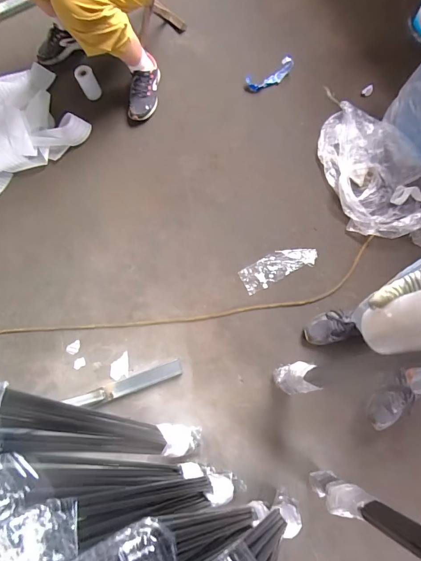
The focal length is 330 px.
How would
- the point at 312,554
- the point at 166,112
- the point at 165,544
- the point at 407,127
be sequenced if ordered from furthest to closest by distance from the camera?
the point at 166,112, the point at 407,127, the point at 312,554, the point at 165,544

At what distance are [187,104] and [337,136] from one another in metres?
0.615

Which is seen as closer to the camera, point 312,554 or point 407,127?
point 312,554

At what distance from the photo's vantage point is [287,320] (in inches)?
43.79

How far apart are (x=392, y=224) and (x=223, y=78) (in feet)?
2.983

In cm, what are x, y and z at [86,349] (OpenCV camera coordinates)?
(-42.5, 23.8, 112.7)

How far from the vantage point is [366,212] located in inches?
45.72

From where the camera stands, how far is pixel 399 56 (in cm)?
139.1

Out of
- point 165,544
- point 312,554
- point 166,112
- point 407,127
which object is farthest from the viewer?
point 166,112

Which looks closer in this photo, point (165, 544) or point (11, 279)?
point (165, 544)

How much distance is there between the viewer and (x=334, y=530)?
2.993 ft

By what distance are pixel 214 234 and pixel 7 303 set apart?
767mm

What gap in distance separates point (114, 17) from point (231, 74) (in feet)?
1.731

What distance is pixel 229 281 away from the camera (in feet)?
3.814

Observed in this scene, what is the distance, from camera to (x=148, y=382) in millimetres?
1048

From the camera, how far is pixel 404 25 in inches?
54.96

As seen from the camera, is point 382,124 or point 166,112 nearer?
point 382,124

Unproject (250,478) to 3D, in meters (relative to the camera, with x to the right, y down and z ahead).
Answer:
(0.119, 0.596, 0.985)

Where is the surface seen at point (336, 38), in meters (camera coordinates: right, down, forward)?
(0.534, -1.028, 1.457)

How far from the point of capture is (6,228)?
1.229m

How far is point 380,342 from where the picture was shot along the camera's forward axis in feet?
1.419

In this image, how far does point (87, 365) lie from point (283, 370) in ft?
2.124

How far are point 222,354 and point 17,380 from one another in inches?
26.82
